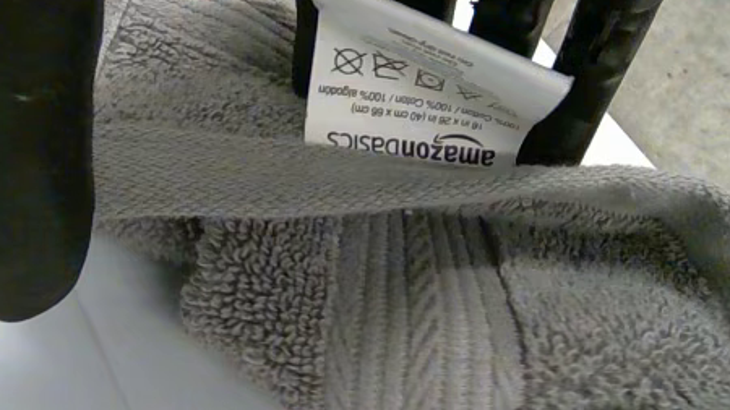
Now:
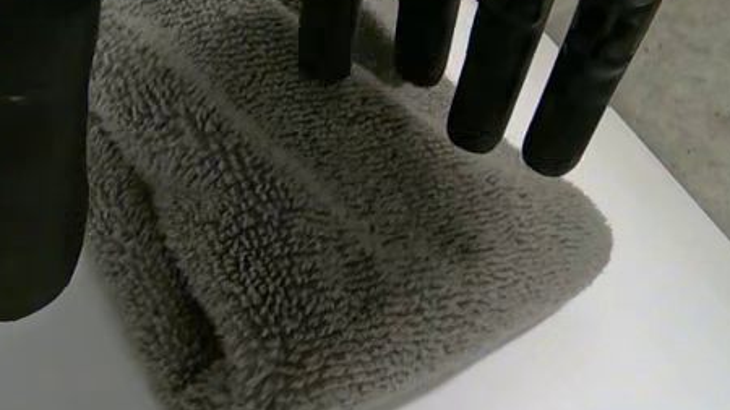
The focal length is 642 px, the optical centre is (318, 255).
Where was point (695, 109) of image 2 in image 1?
[724, 142]
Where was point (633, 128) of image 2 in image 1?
[653, 162]
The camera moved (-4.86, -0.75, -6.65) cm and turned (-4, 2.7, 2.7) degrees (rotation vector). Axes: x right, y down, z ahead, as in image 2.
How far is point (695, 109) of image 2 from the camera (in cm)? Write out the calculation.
In image 1: (724, 142)
Lens distortion: small
Without the rotation = (724, 142) rotated by (4, -2.7, -2.7) degrees = (682, 81)
Parallax in y = 81 - 109 = -28 px
Pixels from centre = 81 - 255 = -174 px
Depth = (focal length * move down - pixels from centre * move ahead) / parallax = (642 * (-0.75) - (-174) * (-6.65)) / (-28) = (-481.5 - 1157.1) / (-28) = -1638.6 / (-28) = 58.5 cm
